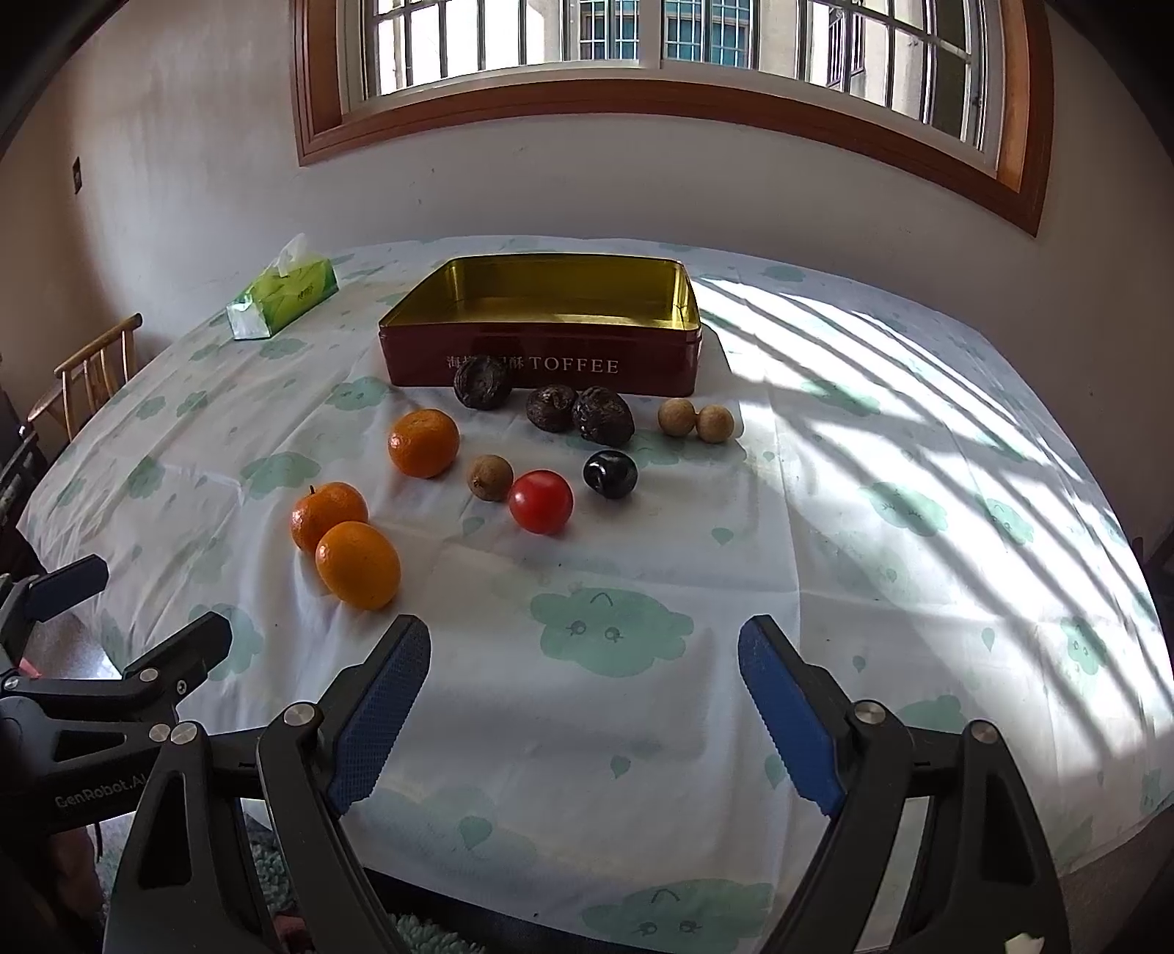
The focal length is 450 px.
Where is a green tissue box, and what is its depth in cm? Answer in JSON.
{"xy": [281, 296], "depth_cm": 41.0}
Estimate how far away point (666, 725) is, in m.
0.156
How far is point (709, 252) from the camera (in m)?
0.571
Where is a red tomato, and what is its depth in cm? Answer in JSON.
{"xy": [539, 502], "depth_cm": 20.6}
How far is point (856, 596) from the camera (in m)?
0.191
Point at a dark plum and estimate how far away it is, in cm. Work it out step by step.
Position in the image: (609, 475)
Edge pixels: (588, 459), (634, 487)
Span in pixels = √((634 - 588)² + (487 - 459)²) = 54 px
Actual span ≈ 2.8 cm
Distance from the camera = focal length · actual span / span in pixels = 450 · 2.8 / 54 = 23.3 cm
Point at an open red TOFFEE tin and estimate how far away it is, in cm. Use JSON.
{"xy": [542, 360], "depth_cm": 29.6}
